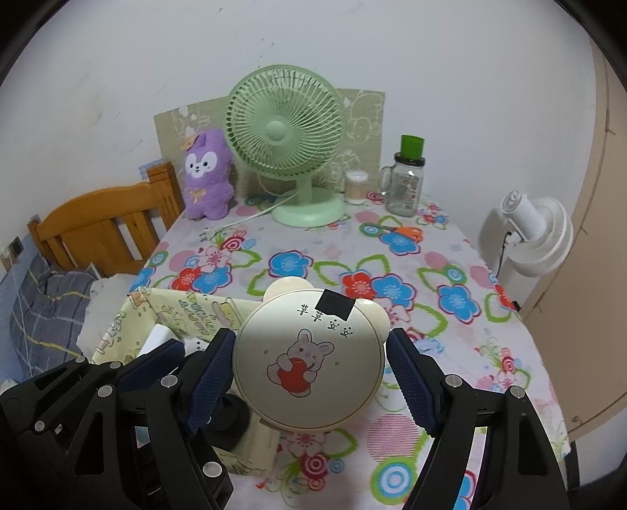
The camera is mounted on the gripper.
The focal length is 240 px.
Is the distance from the camera to the wooden chair at pixel x=106, y=230 smaller than the distance from the camera to the purple plush at pixel x=205, y=176? Nope
Estimate how far from the lens the green desk fan at pixel x=284, y=144 is. 35.0cm
What's the z-distance of the point at x=506, y=173 from the camera? 56.6cm
distance camera the point at x=244, y=142 36.7cm
I'd like to know which is nearer the camera: the point at x=252, y=77 or the point at x=372, y=248. The point at x=252, y=77
Which of the point at x=290, y=81 and the floral tablecloth at pixel x=391, y=252 is at the front, depth-wise? The point at x=290, y=81
